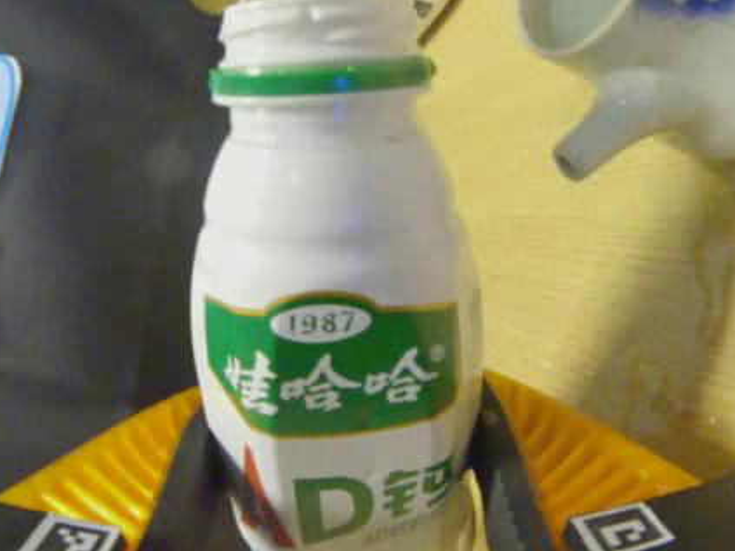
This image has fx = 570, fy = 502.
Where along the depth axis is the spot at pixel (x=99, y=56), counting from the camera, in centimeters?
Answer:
Roughly 46.5 centimeters.
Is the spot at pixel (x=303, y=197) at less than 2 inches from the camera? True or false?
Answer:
False
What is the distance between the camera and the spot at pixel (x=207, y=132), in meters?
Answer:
That's 0.508 meters.
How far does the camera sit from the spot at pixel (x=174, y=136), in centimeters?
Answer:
Close to 49.9 centimeters.
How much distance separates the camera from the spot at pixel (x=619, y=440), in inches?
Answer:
It's roughly 4.2 inches from the lens.
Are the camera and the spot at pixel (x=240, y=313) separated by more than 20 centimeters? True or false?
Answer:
False
